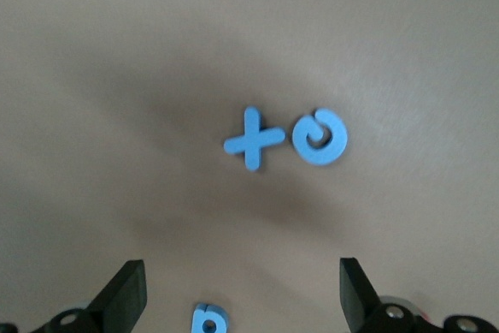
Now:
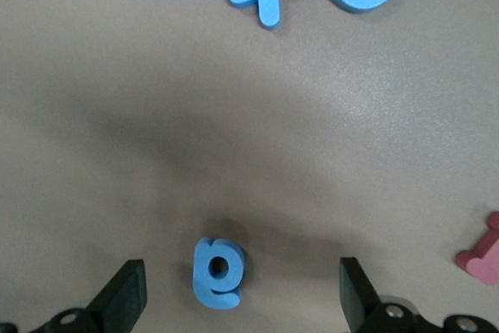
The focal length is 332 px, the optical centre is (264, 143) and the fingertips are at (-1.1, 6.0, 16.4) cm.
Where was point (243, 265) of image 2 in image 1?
[227, 325]
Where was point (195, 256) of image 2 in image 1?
[193, 317]
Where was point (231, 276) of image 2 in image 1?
out of view
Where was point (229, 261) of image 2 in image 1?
[217, 323]
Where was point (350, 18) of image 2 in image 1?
[310, 166]
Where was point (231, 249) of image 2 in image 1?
[218, 315]
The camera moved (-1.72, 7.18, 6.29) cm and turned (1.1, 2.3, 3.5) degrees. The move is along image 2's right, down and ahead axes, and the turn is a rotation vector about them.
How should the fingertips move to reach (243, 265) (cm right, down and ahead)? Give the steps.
Same point in image 1: (227, 325)
Lens distortion: small
With the camera's turn undone = (227, 325) rotated by (-1.1, -2.3, -3.5) degrees = (225, 337)
Disparity in y = 337 − 265 = 72 px
Pixels from centre = 337 − 143 = 194 px
Depth = (focal length × move down − pixels from centre × move ahead) ÷ disparity = (332 × 7.18 − 194 × 6.29) ÷ 72 = (2383.76 − 1220.26) ÷ 72 = 1163.5 ÷ 72 = 16.2 cm
Right of the camera = (x − centre x) × depth ÷ focal length = (243 − 264) × 16.2 ÷ 332 = -1.0 cm
Down from the camera = (y − centre y) × depth ÷ focal length = (265 − 143) × 16.2 ÷ 332 = 6.0 cm
From the fingertips = (right, down, depth) − fingertips = (-1.0, 6.0, 16.2) − (-1.1, 6.0, 16.4) = (0.1, 0.0, -0.2) cm
If I closed now, would that point be between the fingertips? yes
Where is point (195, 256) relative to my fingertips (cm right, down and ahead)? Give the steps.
Same point in image 1: (193, 317)
Lens distortion: small
With the camera's turn undone = (193, 317) rotated by (-1.1, -2.3, -3.5) degrees = (189, 331)
Disparity in y = 331 − 256 = 75 px
Pixels from centre = 331 − 143 = 188 px
Depth = (focal length × move down − pixels from centre × move ahead) ÷ disparity = (332 × 7.18 − 188 × 6.29) ÷ 75 = (2383.76 − 1182.52) ÷ 75 = 1201.24 ÷ 75 = 16.0 cm
Right of the camera = (x − centre x) × depth ÷ focal length = (195 − 264) × 16.0 ÷ 332 = -3.3 cm
Down from the camera = (y − centre y) × depth ÷ focal length = (256 − 143) × 16.0 ÷ 332 = 5.4 cm
From the fingertips = (right, down, depth) − fingertips = (-3.3, 5.4, 16.0) − (-1.1, 6.0, 16.4) = (-2.2, -0.6, -0.4) cm
If I closed now, would that point be between the fingertips? maybe
